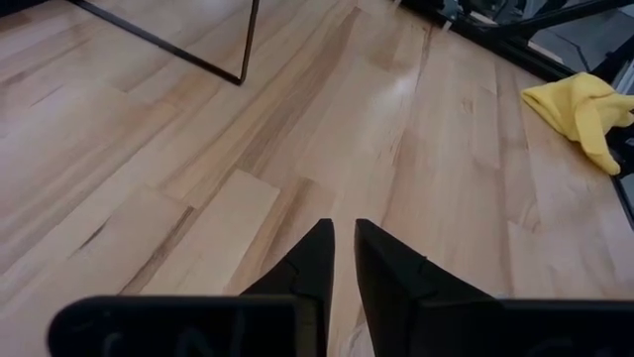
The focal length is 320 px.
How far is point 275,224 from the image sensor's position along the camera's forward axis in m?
0.26

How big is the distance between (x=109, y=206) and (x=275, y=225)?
118mm

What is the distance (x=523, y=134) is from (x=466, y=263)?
11.47 inches

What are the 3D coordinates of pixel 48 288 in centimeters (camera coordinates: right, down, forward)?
(-15.7, 6.2, 18.4)

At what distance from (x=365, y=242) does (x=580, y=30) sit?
425.3cm

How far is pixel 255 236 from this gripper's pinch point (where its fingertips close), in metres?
0.15

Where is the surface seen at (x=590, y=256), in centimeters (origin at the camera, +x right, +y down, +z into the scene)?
(31.1, 8.6, 36.3)

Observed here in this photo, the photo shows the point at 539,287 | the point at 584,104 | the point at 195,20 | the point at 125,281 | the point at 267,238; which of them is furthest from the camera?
the point at 584,104

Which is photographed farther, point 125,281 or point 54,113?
point 54,113

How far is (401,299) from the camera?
0.209 feet

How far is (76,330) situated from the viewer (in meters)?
0.04

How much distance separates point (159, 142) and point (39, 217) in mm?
96

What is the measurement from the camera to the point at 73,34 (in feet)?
1.00

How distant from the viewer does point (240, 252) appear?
234 millimetres

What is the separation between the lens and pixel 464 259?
29.9cm

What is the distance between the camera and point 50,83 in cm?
26.4

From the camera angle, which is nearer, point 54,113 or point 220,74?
point 54,113

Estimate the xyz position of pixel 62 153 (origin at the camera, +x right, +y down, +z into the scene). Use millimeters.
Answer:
(-188, -21, 233)

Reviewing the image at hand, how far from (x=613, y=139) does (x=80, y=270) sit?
781 mm

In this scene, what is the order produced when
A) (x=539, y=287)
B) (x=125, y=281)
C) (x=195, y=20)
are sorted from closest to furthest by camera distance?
(x=125, y=281), (x=539, y=287), (x=195, y=20)

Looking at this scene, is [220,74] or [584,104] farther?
[584,104]

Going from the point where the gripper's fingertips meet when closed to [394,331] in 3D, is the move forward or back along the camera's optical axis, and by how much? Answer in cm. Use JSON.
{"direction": "back", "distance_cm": 4.1}

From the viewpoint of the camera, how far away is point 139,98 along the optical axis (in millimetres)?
285

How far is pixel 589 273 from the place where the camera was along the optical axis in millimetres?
345

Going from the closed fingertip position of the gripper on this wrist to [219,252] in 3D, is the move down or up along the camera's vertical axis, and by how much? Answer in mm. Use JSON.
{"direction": "down", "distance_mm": 32}

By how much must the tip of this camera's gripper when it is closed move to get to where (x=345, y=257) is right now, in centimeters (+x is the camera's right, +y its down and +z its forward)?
(1.1, 4.2, 15.0)

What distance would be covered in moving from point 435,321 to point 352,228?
0.753 feet
